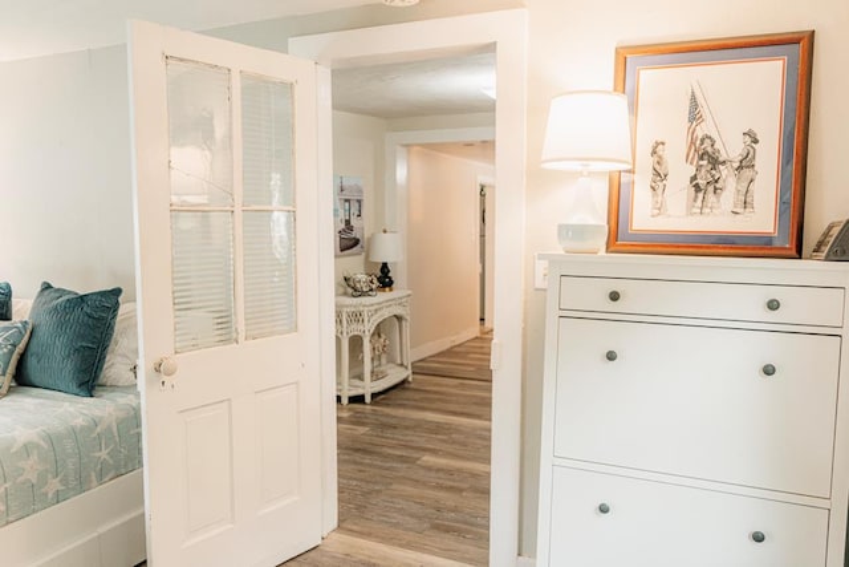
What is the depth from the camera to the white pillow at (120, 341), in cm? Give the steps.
Opposite edges: (123, 303), (116, 386)
Physical size parallel to the image plane ≈ 38.4 cm
Apparent size = √((123 − 116)² + (386 − 303)²) = 83 px
Focal length ≈ 640 px
Depth = focal length × physical size ÷ apparent size = 640 × 38.4 ÷ 83 = 296.1 cm
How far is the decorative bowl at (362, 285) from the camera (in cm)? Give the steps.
Opposite edges: (343, 284), (378, 284)
Physical size parallel to the image plane ≈ 29.0 cm
Apparent size = 378 − 343 = 35 px
Depth = focal length × physical size ÷ apparent size = 640 × 29.0 ÷ 35 = 530.3 cm
